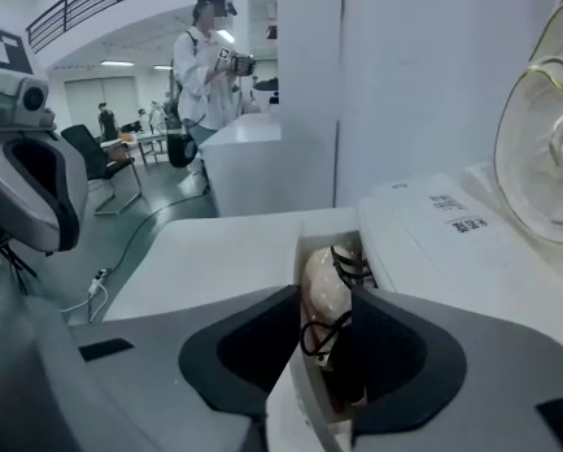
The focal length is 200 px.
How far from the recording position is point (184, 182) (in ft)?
7.64

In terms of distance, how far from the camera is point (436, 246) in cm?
11.4

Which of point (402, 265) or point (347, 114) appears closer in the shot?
point (402, 265)

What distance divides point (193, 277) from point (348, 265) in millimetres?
194

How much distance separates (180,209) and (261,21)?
319.3 cm

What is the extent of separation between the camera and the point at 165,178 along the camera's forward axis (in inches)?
98.52

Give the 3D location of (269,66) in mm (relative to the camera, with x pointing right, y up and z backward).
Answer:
(-345, 2654, -2718)

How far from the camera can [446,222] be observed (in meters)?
0.12

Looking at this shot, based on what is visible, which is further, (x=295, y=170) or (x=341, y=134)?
(x=295, y=170)

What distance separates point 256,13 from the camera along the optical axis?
1.99 metres

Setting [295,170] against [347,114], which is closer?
[347,114]

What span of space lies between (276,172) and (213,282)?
70.0 centimetres

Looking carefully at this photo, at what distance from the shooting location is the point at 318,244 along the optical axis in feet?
0.56

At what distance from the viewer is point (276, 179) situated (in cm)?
89.2

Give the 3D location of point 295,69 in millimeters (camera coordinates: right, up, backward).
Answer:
(24, 580, -596)

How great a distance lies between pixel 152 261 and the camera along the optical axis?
0.28 meters

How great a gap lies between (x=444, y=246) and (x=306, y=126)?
75.3 cm

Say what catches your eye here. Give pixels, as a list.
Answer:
- person (204, 65)
